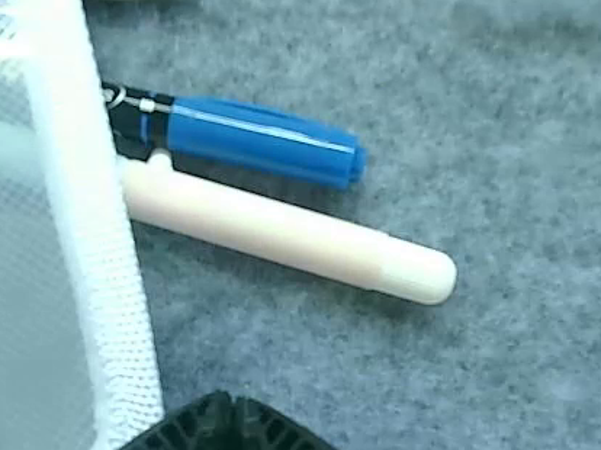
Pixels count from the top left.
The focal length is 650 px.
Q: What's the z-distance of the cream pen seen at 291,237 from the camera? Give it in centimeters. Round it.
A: I'd estimate 13 centimeters.
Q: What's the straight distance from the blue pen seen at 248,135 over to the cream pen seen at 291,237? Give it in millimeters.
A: Around 22 millimeters.
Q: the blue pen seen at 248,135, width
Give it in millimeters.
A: Probably around 13 millimeters.
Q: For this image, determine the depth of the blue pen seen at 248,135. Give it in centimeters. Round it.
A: The depth is 13 centimeters.
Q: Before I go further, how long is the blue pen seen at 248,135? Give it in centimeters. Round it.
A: It's about 5 centimeters long.
